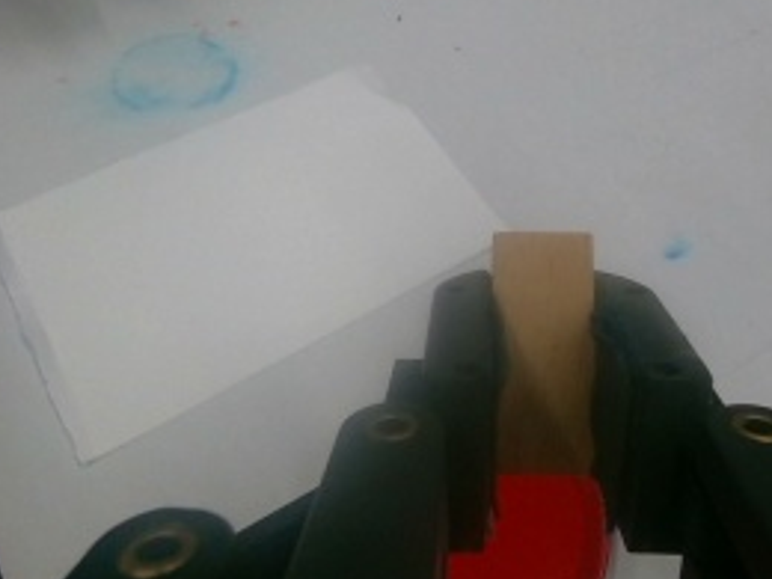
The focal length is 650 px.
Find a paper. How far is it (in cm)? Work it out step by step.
Position in the image: (227, 244)
Edges: (32, 343), (435, 141)
Size in the image = √((435 - 32)² + (343 - 141)²) = 451 px
Real size ≈ 15.1 cm
Distance = focal length × real size / size in the image = 650 × 15.1 / 451 = 21.8 cm
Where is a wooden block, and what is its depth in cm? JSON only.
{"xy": [541, 259], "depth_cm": 9.7}
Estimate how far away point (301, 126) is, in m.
0.248
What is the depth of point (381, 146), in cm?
24.6
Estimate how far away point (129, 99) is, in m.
0.249
